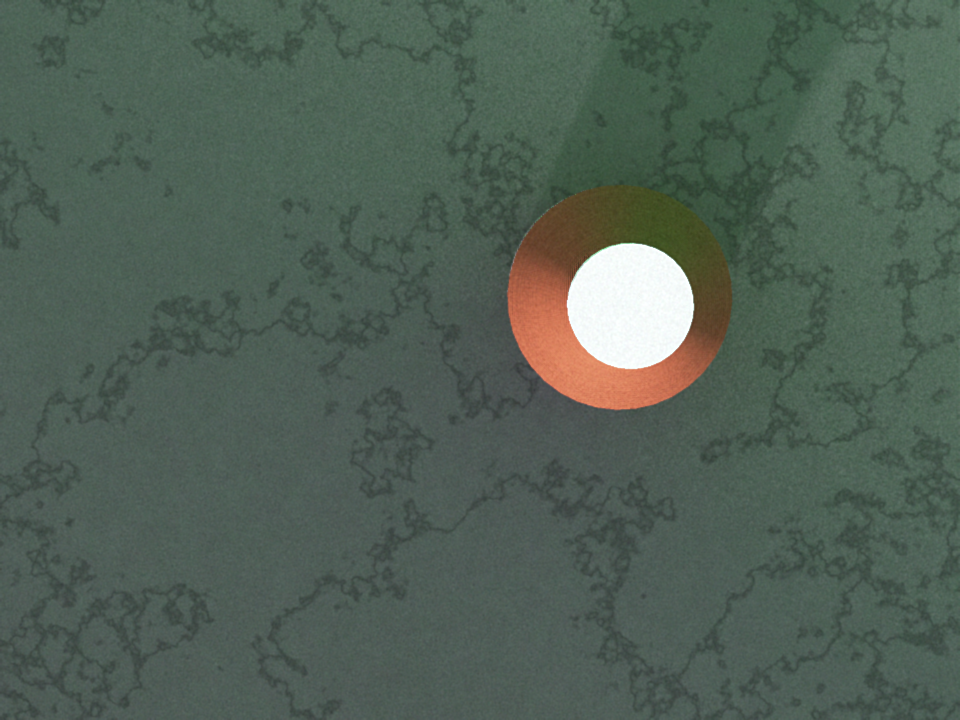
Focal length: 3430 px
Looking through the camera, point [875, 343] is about 1.054 m away.
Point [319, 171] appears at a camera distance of 1.054 m.
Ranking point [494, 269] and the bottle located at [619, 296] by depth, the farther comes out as point [494, 269].
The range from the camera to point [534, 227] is 0.914 m.
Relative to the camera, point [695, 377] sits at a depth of 0.915 m.
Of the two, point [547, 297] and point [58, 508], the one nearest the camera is point [547, 297].
